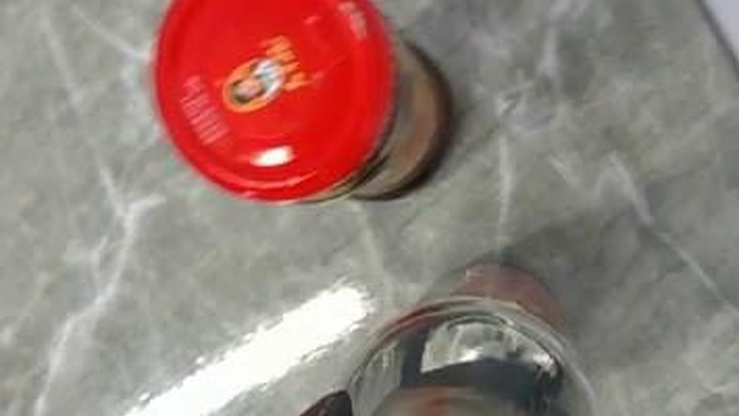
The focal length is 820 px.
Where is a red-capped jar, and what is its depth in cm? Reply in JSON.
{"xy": [294, 98], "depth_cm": 21.1}
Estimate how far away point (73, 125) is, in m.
0.365
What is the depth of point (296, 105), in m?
0.212
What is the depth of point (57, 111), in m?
0.365
